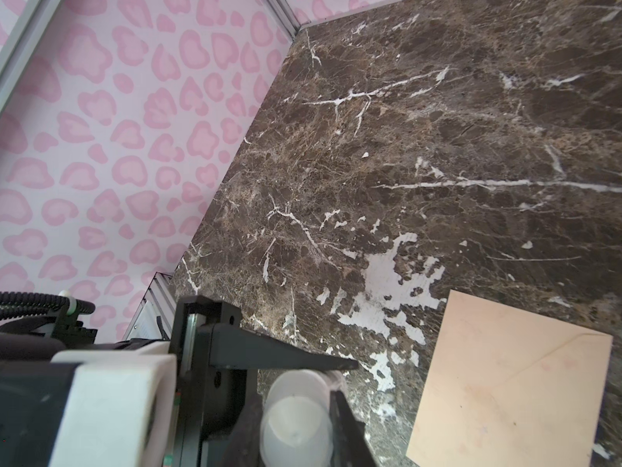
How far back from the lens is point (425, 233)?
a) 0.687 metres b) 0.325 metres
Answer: b
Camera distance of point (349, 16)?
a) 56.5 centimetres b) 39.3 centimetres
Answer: a
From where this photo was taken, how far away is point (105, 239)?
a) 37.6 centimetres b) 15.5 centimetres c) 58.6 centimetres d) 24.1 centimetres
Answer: c
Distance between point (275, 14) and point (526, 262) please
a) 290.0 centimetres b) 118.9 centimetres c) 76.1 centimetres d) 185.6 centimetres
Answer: c
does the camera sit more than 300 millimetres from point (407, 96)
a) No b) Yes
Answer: b
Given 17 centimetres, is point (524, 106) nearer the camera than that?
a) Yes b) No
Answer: b
